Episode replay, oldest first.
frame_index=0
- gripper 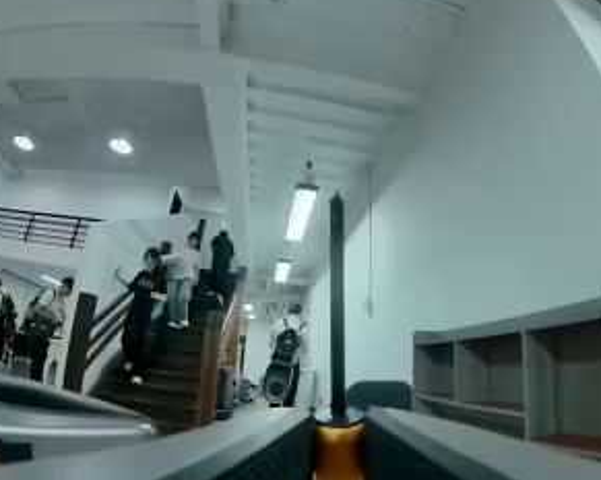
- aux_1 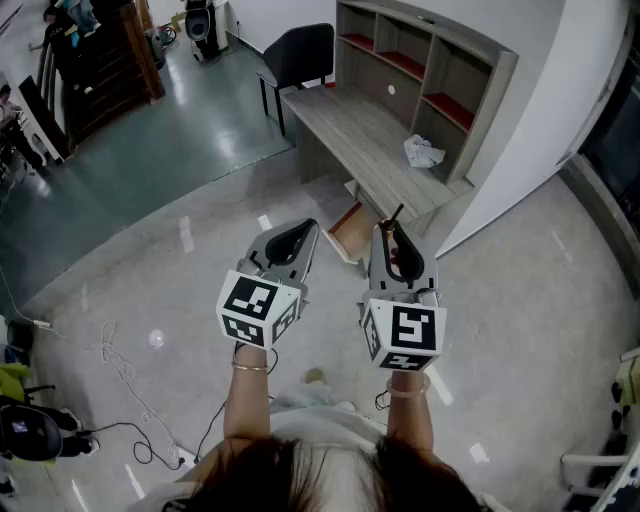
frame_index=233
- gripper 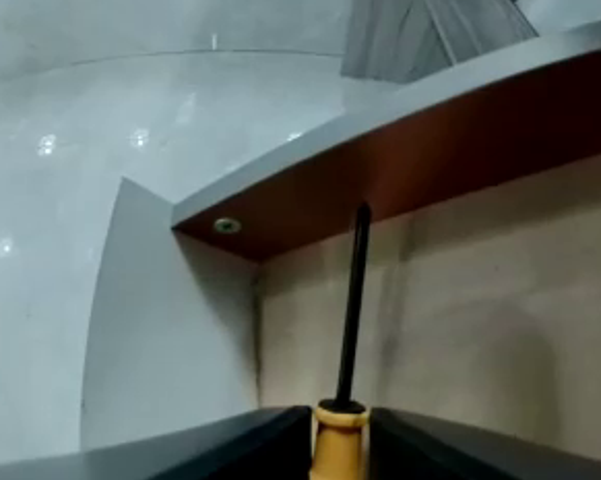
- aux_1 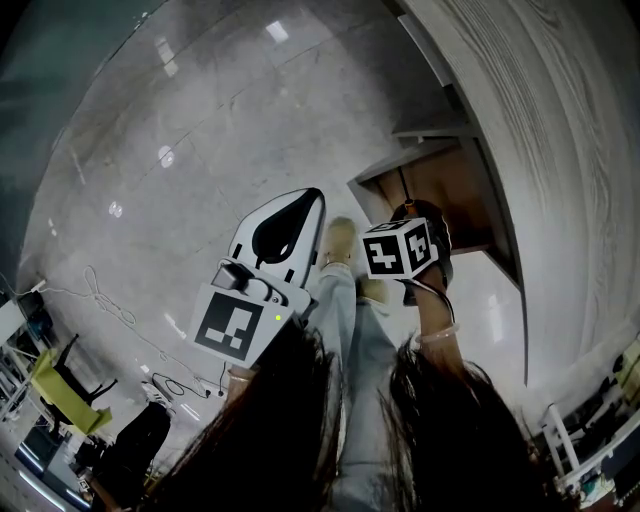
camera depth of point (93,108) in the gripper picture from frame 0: 386 centimetres.
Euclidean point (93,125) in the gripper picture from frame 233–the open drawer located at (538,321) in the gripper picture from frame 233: 88 centimetres.
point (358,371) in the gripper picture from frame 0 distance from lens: 231 centimetres.
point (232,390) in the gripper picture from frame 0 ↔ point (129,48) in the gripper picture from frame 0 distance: 403 centimetres.
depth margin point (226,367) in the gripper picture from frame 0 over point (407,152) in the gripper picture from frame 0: 217 centimetres.
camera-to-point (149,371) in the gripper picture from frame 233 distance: 11 centimetres.
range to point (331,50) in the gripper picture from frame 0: 167 centimetres.
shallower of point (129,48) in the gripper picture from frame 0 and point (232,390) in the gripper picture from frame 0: Point (129,48) in the gripper picture from frame 0.
